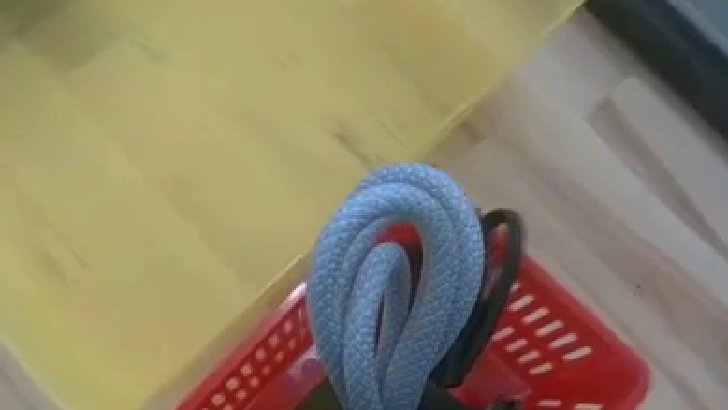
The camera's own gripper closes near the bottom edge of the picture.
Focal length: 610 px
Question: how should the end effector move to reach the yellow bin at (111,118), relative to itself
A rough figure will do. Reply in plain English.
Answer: The fingertips will meet the yellow bin at (111,118) after a gripper-frame move of 10 centimetres to the left, 3 centimetres up and 19 centimetres forward.

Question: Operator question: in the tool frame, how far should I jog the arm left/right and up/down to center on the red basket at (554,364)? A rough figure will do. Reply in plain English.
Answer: In the gripper's frame, pointing the fingers straight at the red basket at (554,364) calls for a shift of 8 centimetres to the right and 6 centimetres down.

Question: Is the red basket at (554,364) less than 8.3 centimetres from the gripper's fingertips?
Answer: No.

